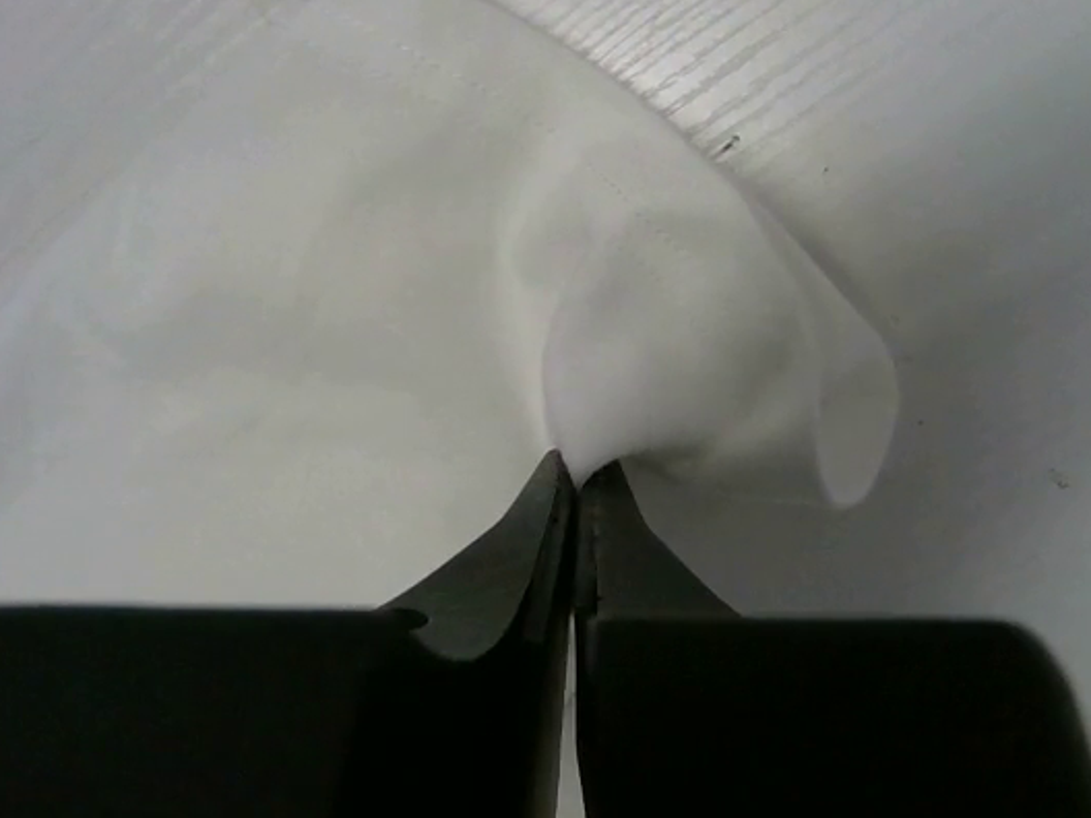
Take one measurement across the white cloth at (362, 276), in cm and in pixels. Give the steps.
Real size ≈ 15.9 cm
Edge pixels: (27, 276), (823, 276)
Size in pixels = 823 - 27 = 796 px
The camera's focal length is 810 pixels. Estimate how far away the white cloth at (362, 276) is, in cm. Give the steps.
Depth = focal length × real size / size in pixels = 810 × 15.9 / 796 = 16.2 cm
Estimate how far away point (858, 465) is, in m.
0.149
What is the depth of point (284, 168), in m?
0.152
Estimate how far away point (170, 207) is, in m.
0.157
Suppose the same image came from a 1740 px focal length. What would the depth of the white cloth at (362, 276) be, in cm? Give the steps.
Depth = focal length × real size / size in pixels = 1740 × 15.9 / 796 = 34.8 cm
